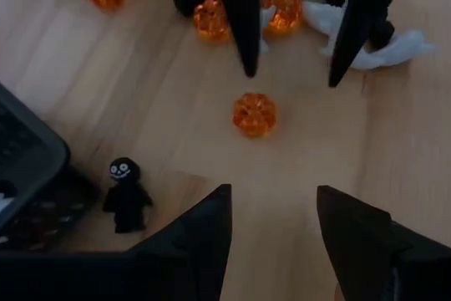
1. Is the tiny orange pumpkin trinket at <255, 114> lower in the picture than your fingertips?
no
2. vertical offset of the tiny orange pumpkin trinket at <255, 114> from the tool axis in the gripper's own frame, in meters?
0.026 up
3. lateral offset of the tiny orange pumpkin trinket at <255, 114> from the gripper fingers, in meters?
0.011 left
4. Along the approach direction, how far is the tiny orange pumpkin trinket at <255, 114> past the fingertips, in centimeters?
4.2
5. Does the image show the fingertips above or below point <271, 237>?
above
